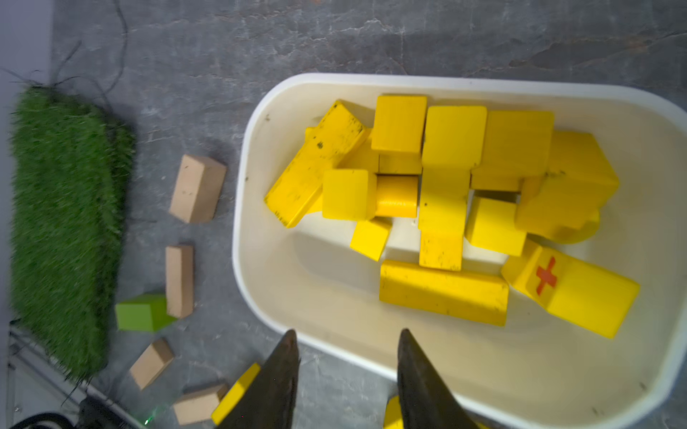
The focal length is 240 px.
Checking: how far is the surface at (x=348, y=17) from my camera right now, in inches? Its depth is about 8.1 in.
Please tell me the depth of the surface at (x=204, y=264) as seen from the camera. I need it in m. I'd estimate 0.271 m.
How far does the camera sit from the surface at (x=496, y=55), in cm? Somewhere near 17.5 cm.
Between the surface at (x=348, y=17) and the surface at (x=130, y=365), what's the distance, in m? Looks like 0.470 m.
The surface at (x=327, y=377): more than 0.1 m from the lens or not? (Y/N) Y
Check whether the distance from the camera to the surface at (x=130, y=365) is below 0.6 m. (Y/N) Y
